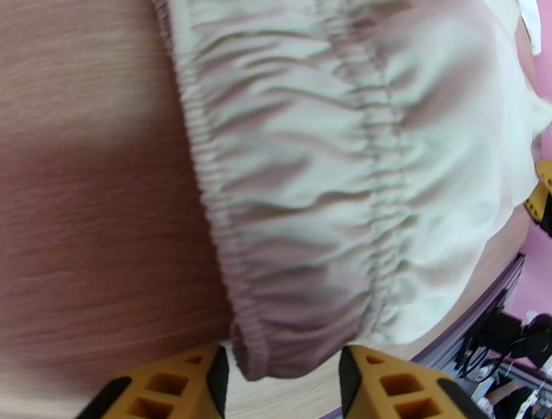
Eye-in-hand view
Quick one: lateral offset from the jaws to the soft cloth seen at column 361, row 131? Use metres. right: 0.020 metres
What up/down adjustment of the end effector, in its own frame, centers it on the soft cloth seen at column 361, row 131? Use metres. up: 0.070 metres
